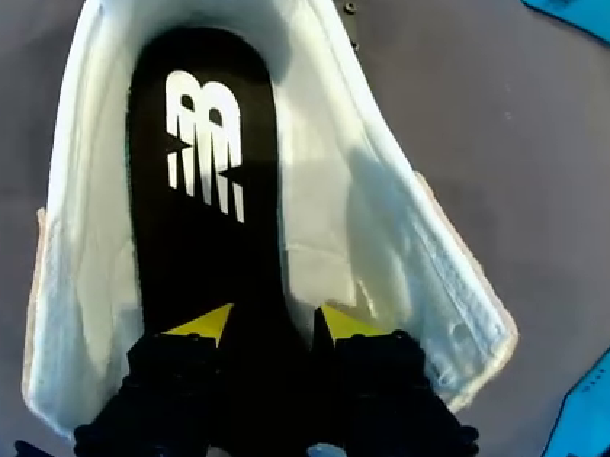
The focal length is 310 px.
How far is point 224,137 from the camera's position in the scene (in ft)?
0.342

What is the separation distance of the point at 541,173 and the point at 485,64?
9.1 cm

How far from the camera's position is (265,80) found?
102mm

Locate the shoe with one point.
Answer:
[389,215]

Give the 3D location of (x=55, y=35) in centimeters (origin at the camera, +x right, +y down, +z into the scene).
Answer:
(-16.8, -12.7, 12.3)

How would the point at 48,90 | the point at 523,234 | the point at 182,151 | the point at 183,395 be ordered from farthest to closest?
the point at 523,234, the point at 48,90, the point at 182,151, the point at 183,395

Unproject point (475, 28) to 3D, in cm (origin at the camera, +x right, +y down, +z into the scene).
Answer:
(13.5, -14.5, 16.9)

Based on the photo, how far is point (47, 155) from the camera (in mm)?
129

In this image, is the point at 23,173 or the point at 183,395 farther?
the point at 23,173

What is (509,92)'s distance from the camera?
6.85 inches

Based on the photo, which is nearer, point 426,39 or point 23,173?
point 23,173

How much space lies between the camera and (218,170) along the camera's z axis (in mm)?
106

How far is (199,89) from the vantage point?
0.099 metres

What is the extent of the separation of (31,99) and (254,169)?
16.8cm

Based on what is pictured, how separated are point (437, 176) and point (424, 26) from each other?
0.103 meters

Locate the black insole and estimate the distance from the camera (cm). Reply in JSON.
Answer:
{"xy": [205, 173], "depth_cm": 10.5}

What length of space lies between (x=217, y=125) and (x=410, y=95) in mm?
119

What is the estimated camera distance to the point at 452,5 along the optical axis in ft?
0.542

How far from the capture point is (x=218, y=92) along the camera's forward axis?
0.100m
